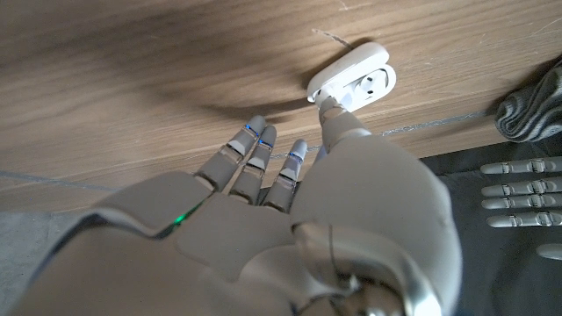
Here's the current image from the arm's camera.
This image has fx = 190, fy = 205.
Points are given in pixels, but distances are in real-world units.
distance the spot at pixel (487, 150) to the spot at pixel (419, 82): 23.2 inches
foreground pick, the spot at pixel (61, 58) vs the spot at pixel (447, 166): The spot at pixel (61, 58)
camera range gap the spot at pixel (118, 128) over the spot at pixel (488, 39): 1.2 inches
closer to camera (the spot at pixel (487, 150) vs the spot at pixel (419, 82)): The spot at pixel (419, 82)
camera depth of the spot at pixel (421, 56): 6.2 inches
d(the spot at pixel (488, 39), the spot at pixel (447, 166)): 20.7 inches
